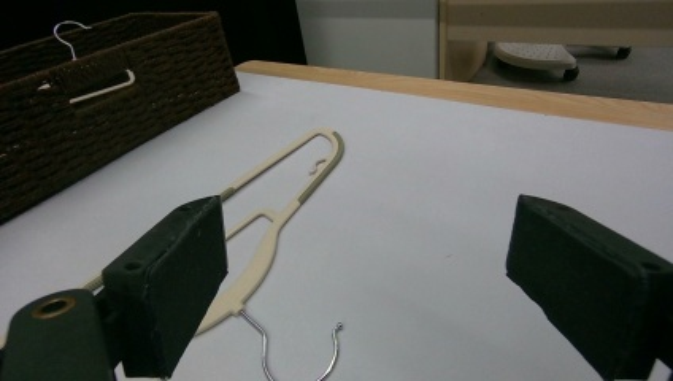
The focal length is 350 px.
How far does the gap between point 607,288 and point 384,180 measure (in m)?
0.257

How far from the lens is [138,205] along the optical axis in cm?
35.8

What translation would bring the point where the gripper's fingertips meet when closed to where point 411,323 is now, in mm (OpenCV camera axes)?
(37, 74, 97)

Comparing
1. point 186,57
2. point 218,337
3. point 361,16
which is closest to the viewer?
point 218,337

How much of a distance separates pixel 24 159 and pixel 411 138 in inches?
16.41

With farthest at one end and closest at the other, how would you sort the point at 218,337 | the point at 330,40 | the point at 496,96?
the point at 330,40
the point at 496,96
the point at 218,337

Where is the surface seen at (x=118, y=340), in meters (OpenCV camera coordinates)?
(-0.041, 0.028, 0.065)

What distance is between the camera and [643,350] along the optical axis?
62mm

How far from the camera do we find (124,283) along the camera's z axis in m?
0.063

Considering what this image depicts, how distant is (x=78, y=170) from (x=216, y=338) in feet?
1.051

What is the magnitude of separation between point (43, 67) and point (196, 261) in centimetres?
68.6

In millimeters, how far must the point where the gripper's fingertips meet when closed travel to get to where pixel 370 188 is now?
204

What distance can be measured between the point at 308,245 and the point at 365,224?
4.9 cm

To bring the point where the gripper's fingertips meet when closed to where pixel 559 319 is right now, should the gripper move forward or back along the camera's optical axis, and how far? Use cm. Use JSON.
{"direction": "back", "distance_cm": 3.3}

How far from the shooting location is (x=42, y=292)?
28.3 centimetres

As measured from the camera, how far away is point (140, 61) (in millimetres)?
433

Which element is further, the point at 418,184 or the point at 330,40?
the point at 330,40

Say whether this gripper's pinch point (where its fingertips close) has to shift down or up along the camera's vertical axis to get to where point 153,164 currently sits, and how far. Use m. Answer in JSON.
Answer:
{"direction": "up", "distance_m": 0.038}

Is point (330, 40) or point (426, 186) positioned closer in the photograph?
point (426, 186)

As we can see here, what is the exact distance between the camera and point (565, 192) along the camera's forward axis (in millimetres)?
268

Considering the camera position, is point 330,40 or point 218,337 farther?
point 330,40

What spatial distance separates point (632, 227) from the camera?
0.766 ft

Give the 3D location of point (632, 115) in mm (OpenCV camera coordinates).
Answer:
(311, -79, 359)

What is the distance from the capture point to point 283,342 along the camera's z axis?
0.214m

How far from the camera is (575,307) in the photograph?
0.074 m

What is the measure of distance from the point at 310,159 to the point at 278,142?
0.062m

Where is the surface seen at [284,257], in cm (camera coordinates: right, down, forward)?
(-3.9, 5.3, 26.8)
